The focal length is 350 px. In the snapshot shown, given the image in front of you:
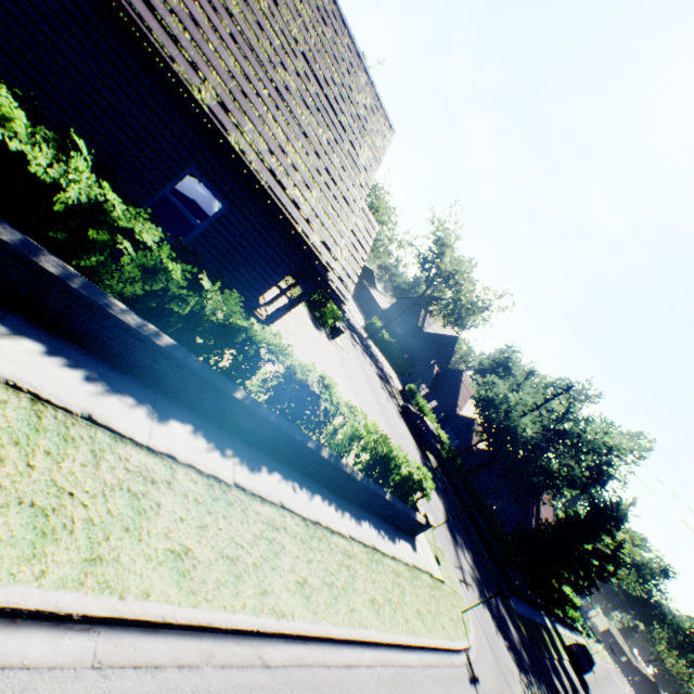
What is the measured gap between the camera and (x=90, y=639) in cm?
335

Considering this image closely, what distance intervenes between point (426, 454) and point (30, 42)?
94.2 ft

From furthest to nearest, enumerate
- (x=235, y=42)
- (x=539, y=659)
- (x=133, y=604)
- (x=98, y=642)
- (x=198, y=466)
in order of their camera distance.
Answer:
(x=539, y=659) > (x=235, y=42) > (x=198, y=466) > (x=133, y=604) > (x=98, y=642)

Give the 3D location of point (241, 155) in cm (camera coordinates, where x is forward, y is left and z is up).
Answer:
(681, 207, 376)

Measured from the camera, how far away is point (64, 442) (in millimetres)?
4109

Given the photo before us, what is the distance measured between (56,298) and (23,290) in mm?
363

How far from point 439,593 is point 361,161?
14.3m

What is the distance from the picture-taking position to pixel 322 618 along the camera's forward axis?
20.1 ft

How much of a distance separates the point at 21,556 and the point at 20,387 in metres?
1.89

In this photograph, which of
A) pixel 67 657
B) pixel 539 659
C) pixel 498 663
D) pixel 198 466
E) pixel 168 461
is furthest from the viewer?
pixel 539 659

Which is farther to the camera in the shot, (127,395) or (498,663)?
(498,663)

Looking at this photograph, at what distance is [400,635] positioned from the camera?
8023mm

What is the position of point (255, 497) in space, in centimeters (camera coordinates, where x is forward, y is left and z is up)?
(652, 172, -282)

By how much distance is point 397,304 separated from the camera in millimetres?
62344

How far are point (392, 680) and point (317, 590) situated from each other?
8.74 ft

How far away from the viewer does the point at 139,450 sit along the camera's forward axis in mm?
4938

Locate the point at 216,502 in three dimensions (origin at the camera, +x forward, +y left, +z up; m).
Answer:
(5.60, 2.11, -2.51)

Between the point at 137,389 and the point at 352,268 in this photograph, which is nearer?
the point at 137,389

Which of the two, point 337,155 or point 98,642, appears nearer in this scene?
point 98,642

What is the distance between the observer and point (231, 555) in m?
5.23

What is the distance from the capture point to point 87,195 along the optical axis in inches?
193

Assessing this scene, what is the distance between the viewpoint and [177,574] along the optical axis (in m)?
4.34

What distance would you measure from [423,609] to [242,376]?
8.59 m
